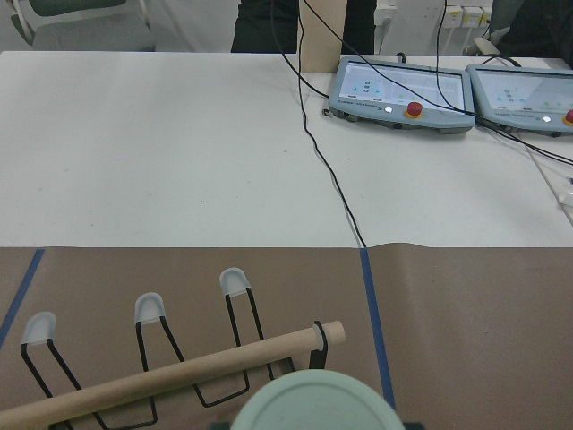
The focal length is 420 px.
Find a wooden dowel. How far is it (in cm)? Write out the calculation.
Location: (179, 375)
Opposite edges: (157, 369), (163, 392)
Size in pixels = √((163 − 157)² + (392 − 369)²) = 24 px
True size ≈ 1.4 cm
Distance from the camera = focal length × true size / size in pixels = 420 × 1.4 / 24 = 24.5 cm
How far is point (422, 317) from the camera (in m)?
0.467
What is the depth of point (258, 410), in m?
0.147
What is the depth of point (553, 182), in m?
0.774
